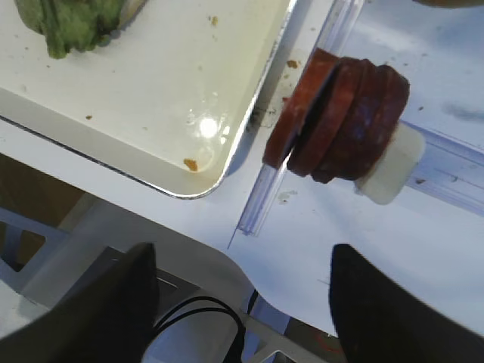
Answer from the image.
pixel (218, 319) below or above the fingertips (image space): below
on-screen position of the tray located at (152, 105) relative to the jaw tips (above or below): above
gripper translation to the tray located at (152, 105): left 59 millimeters, up 24 millimeters, forward 144 millimeters
